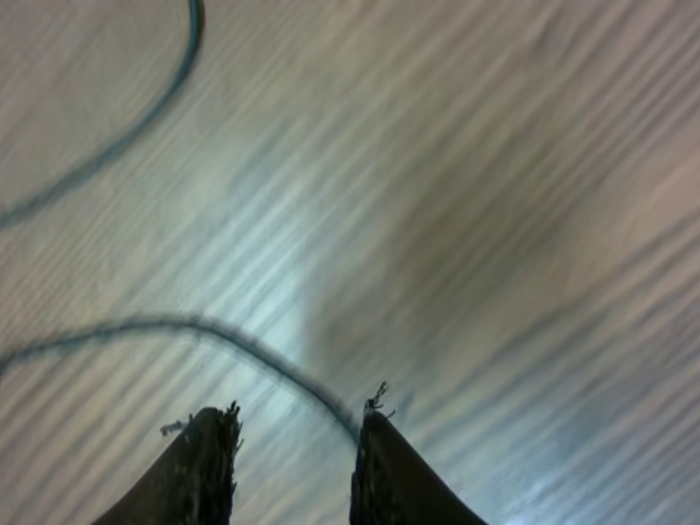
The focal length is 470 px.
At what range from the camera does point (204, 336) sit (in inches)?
7.66

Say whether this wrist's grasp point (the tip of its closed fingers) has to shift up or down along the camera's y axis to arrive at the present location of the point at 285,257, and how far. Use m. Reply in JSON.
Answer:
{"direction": "up", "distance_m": 0.036}

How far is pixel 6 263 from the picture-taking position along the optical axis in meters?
0.193

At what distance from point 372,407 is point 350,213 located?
8.0 cm

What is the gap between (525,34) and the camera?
0.608 ft

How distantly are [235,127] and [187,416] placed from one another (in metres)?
0.124

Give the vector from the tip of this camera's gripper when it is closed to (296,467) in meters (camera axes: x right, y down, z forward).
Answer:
(-0.013, 0.052, 0.104)

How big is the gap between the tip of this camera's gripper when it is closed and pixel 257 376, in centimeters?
10.6

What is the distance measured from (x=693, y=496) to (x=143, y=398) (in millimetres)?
224

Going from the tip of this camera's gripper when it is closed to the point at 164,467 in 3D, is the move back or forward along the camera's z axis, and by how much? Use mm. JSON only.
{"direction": "back", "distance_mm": 29}

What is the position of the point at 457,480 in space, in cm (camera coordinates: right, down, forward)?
(4.3, 8.9, 19.8)

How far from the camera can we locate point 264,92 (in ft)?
0.614

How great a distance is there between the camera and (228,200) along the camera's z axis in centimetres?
19.0

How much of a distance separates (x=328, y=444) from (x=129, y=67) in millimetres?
177

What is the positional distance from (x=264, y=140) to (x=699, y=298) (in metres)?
0.177

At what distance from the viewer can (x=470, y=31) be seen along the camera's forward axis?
0.185 meters

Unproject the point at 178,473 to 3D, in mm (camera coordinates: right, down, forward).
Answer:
(-24, 29, 64)

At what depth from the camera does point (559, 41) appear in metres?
0.185

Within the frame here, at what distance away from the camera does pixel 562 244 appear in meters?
0.191

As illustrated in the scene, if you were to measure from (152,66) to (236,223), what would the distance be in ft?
0.242

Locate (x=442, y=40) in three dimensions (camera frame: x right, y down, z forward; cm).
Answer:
(3.5, -8.5, 18.5)

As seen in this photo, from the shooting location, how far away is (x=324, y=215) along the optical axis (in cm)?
19.1
